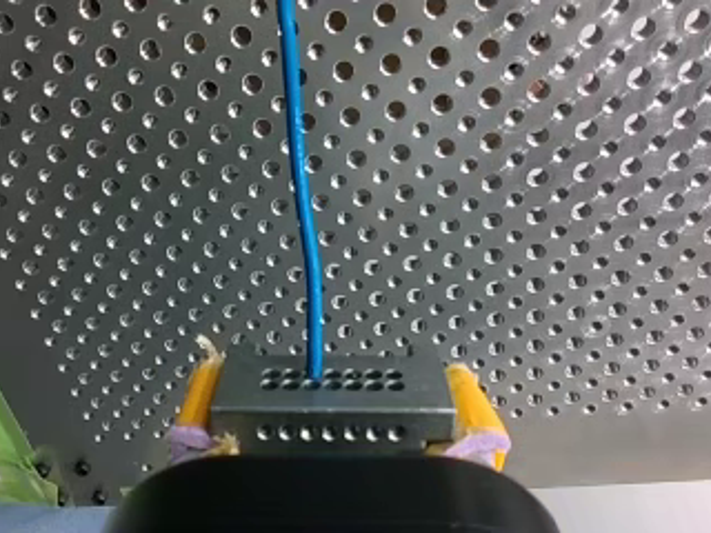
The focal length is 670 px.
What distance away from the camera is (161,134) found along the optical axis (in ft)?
1.002

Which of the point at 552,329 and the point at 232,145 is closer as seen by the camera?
the point at 232,145

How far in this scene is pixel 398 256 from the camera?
0.337 metres

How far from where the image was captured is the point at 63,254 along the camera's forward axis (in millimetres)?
343

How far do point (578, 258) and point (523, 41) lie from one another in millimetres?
112

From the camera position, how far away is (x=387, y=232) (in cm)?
33.0

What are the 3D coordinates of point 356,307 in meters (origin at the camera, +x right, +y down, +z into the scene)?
(0.001, 0.022, 0.356)

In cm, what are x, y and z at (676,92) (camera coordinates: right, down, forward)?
(13.3, -7.2, 28.8)

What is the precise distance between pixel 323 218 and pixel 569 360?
0.158 m

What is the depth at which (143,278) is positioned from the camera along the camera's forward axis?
351 mm

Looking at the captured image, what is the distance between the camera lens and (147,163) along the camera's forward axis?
31.3cm

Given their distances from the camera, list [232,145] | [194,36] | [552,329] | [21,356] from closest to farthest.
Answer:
[194,36], [232,145], [552,329], [21,356]

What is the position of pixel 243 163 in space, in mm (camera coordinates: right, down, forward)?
(-52, -48, 312)

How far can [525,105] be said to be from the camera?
11.54 inches

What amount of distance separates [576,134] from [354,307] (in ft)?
0.451

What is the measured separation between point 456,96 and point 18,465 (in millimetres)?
371

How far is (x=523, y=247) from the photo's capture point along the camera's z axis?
0.332 meters

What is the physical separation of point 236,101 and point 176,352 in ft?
0.509

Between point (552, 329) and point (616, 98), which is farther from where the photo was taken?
point (552, 329)

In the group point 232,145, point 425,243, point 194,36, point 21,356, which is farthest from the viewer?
point 21,356

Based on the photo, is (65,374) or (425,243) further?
(65,374)

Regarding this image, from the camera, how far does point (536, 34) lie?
10.93 inches

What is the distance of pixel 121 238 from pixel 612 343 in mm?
264
